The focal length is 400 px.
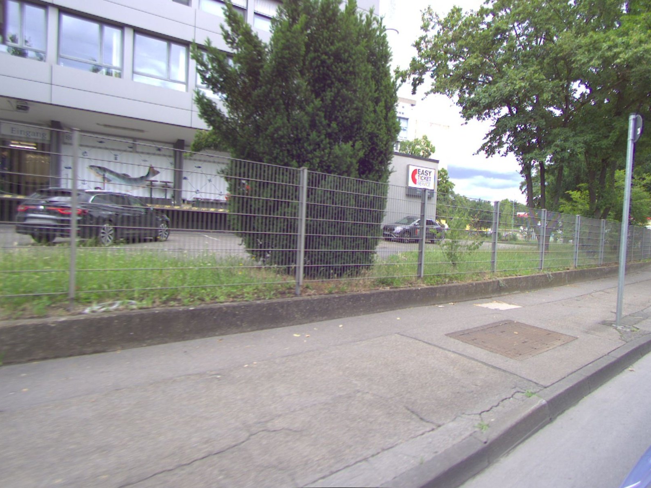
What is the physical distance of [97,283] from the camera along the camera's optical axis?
14.1ft

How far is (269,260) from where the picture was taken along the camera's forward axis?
596cm

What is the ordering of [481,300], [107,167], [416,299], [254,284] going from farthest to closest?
1. [107,167]
2. [481,300]
3. [416,299]
4. [254,284]

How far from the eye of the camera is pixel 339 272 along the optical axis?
6.47 meters

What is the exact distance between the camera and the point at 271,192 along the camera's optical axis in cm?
604

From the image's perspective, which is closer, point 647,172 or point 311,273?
point 311,273

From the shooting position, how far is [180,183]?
4244 mm

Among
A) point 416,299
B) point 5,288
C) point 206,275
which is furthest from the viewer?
point 416,299

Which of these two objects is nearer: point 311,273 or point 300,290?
point 300,290

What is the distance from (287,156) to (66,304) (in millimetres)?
3185

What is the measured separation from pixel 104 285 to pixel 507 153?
14.2 metres

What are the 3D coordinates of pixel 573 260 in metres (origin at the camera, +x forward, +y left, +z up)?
(11.45, -7.24, -0.46)

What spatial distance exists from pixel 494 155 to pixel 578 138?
8.90 ft

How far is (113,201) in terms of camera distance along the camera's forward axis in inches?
156

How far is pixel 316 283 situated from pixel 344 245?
3.02 feet

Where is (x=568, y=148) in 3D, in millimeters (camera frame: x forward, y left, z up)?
(12865, -7978, 3024)

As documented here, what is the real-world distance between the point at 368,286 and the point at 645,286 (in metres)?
9.51

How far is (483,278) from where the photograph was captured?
310 inches

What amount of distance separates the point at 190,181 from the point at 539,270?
346 inches

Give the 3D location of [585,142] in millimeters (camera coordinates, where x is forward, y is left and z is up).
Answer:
(12465, -8283, 3121)

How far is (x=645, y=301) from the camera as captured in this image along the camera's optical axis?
337 inches

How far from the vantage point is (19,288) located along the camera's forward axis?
153 inches

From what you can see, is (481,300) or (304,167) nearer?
(304,167)
